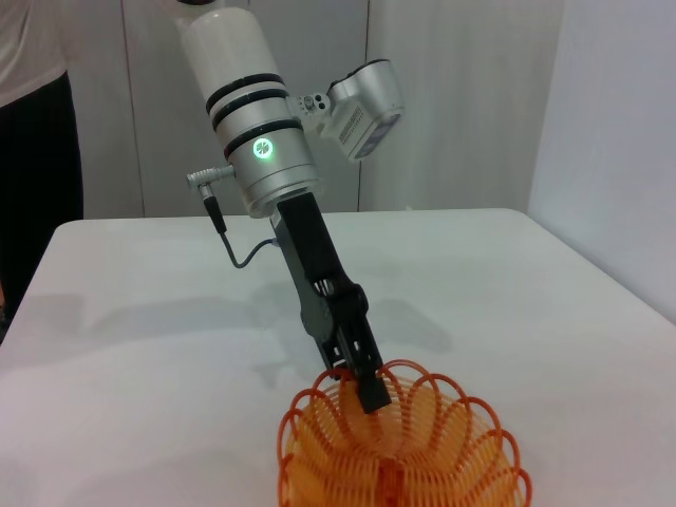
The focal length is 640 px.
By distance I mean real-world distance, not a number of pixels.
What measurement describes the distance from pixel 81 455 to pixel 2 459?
0.048 m

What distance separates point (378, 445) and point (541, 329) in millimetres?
272

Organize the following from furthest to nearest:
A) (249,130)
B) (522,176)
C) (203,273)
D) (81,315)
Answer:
(522,176) > (203,273) > (81,315) > (249,130)

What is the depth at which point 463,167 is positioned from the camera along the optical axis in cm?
135.4

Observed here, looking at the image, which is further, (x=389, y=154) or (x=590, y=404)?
(x=389, y=154)

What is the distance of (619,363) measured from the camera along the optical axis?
57.0cm

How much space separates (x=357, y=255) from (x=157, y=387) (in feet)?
1.017

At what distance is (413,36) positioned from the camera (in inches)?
60.80

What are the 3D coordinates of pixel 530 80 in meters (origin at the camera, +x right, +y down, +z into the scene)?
(0.322, -0.304, 1.120)

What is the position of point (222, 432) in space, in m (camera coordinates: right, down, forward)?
(-0.086, 0.123, 0.448)

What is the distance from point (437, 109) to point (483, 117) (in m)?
0.197

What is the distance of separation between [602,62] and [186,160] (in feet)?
4.455

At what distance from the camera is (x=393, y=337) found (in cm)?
57.9

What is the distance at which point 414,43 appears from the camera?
5.055ft

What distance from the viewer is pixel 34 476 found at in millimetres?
397

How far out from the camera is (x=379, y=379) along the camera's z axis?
1.337 ft

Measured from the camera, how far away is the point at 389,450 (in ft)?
1.314

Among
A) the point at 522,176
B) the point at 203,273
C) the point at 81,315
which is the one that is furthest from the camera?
the point at 522,176

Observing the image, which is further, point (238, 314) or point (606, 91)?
point (606, 91)

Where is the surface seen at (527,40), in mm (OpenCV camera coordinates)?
(317, -374, 1122)

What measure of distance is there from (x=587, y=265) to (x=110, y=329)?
20.96 inches

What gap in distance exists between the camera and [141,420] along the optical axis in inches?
17.82

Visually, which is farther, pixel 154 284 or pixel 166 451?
pixel 154 284
